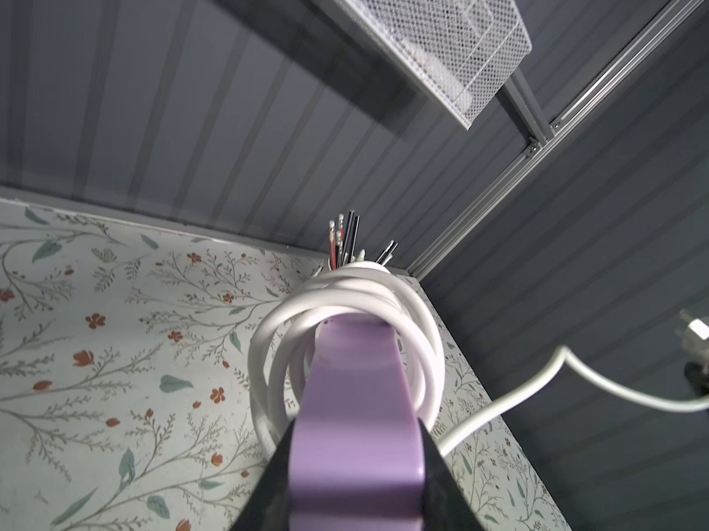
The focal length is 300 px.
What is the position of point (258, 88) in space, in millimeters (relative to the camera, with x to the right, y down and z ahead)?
(-126, -216, 388)

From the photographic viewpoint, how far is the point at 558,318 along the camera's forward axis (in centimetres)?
64.9

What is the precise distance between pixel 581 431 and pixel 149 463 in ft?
2.416

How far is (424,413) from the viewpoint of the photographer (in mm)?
115

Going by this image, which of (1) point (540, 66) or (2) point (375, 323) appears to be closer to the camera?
(2) point (375, 323)

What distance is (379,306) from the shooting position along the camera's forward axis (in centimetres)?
11.0

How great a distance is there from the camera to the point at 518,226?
727mm

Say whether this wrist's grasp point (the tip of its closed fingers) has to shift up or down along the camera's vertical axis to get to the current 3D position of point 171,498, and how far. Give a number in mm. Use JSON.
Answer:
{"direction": "down", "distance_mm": 136}

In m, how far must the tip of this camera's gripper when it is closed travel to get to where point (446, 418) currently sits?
0.522

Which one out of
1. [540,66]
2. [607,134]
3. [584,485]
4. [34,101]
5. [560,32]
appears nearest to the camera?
[34,101]

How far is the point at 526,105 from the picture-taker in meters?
0.581

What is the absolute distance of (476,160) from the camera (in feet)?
2.190

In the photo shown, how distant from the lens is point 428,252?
86.3cm

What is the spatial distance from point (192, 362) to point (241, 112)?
0.305 m

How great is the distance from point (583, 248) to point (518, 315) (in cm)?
18.9

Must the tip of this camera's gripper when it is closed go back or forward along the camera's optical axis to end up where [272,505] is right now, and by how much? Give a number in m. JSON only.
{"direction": "back", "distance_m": 0.039}

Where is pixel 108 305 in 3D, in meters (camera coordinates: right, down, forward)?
(-0.264, 0.040, 0.318)

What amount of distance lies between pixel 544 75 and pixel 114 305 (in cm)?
77.0

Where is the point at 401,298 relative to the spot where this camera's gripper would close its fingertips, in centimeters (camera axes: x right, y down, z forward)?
(2.1, -3.7, 3.6)

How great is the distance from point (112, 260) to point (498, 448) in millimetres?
699

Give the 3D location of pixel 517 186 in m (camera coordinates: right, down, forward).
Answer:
(0.403, -0.182, 0.740)

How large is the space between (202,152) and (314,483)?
0.453 metres

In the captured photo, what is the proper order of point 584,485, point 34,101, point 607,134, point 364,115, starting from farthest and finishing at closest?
point 607,134
point 584,485
point 364,115
point 34,101

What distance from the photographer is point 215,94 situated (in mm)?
374

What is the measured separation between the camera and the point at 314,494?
6.3 centimetres

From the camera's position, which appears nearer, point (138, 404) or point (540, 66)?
point (138, 404)

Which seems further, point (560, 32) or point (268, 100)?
point (560, 32)
